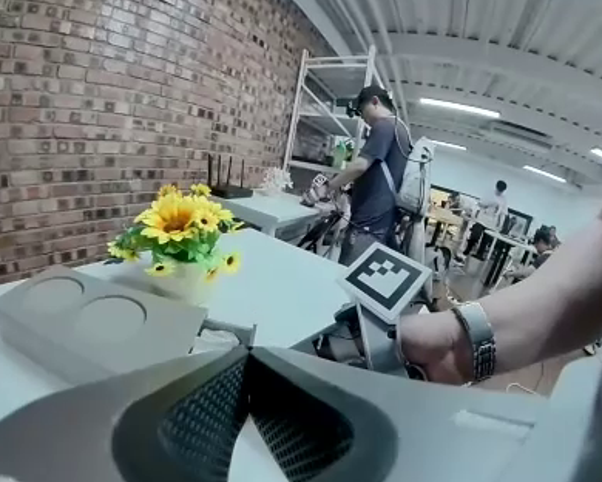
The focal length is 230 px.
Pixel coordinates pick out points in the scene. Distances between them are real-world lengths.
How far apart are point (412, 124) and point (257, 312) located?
232.25 inches

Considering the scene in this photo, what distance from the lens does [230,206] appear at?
3.831 ft

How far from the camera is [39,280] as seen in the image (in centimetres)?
17.9

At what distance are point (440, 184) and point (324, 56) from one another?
13.521ft

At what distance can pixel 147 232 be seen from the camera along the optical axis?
26.6cm

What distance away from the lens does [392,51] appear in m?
2.520

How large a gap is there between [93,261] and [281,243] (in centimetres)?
93.5

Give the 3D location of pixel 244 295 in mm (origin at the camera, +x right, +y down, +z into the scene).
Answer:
(-99, 100, 405)

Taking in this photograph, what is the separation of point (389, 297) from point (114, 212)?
117.9 centimetres

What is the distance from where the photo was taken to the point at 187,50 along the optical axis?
895 millimetres

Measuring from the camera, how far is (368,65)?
1.538 metres

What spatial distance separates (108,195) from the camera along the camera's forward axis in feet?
2.703

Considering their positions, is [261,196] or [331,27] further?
[331,27]

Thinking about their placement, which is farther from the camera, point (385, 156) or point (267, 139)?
point (267, 139)

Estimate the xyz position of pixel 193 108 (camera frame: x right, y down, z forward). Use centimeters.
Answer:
(-55.8, -73.0, 107.1)

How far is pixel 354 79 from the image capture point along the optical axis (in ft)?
6.080

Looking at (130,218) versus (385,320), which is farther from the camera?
(130,218)

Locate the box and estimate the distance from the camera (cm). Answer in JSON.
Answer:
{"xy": [90, 315], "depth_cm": 17.6}
